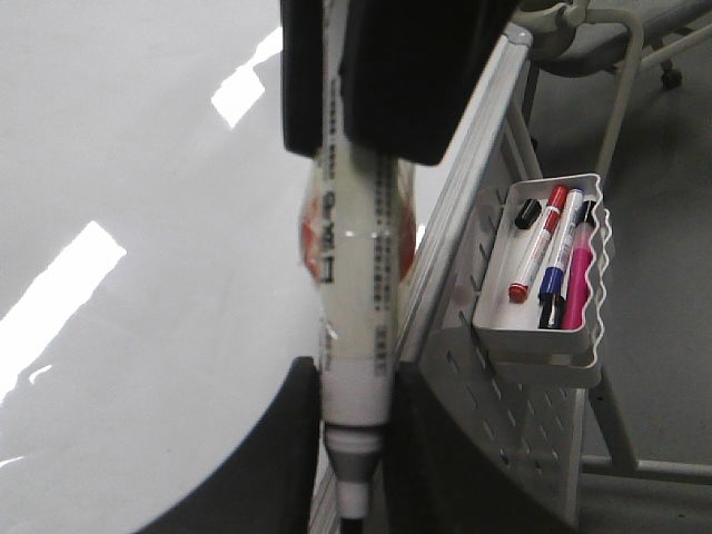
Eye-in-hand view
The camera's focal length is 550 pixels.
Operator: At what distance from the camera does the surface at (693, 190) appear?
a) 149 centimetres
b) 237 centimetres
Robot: a) 149 centimetres
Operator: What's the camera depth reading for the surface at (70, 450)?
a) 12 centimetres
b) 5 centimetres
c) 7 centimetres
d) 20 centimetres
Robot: d) 20 centimetres
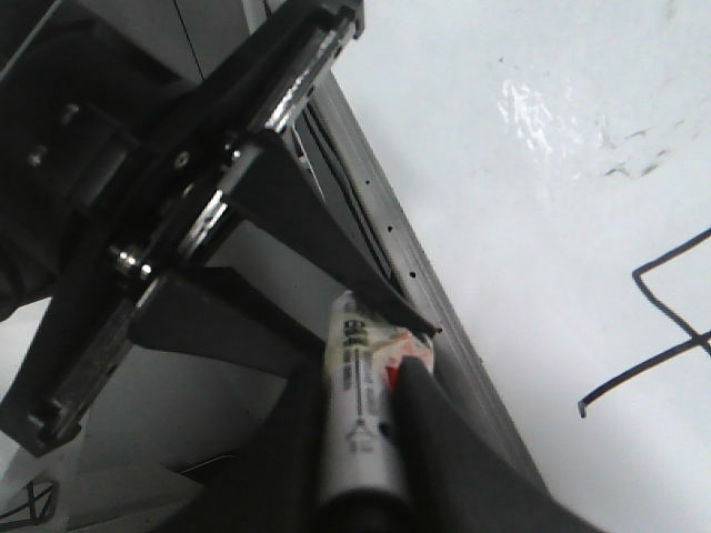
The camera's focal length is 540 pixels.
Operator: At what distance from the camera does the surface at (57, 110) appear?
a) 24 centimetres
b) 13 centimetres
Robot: b) 13 centimetres
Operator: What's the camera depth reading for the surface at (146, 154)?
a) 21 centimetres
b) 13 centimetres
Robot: b) 13 centimetres
